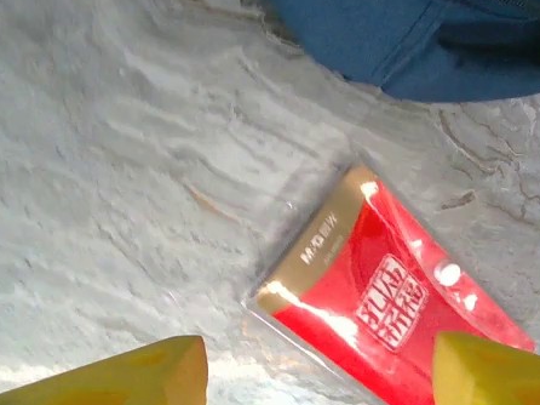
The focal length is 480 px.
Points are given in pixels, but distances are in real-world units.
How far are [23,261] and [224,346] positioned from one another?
84 millimetres

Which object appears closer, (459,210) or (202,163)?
(202,163)

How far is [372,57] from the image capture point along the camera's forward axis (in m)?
0.173

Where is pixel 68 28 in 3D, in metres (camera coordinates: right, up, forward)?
(-0.071, 0.061, 0.169)

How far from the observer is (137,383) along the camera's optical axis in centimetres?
7.3

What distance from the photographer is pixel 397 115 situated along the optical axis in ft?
0.745

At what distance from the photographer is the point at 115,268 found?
18.5cm

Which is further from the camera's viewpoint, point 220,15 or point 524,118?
point 524,118

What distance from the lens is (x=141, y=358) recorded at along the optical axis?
8.2 centimetres

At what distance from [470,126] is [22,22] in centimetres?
20.9

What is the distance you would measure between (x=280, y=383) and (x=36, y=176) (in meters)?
0.133

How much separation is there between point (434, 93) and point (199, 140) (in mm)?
96

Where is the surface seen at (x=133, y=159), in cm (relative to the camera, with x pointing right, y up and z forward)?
(-5.1, 1.6, 18.3)

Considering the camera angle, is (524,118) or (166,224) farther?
(524,118)

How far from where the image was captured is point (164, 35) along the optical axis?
0.182 m

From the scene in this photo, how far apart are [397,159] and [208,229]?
3.89 inches

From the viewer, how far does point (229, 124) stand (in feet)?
0.641

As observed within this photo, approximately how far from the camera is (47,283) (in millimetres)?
177

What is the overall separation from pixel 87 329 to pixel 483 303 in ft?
0.640

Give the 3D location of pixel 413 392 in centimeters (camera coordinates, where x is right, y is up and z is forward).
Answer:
(7.2, -9.5, 23.7)

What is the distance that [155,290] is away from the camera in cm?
19.2
